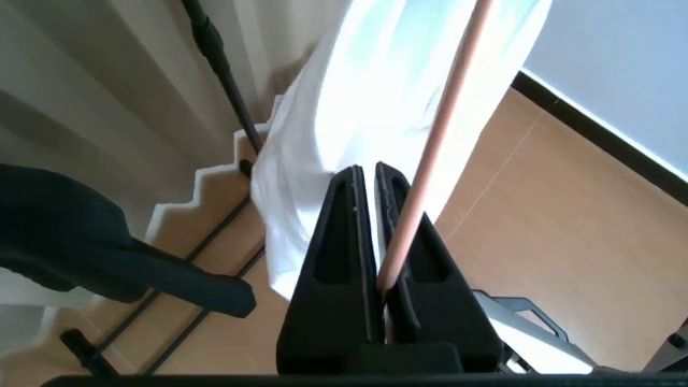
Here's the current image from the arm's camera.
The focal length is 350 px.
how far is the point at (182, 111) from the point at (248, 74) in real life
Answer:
24.5 cm
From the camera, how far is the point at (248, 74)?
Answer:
106.3 cm
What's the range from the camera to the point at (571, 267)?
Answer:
117.6 cm
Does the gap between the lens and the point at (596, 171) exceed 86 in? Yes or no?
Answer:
no
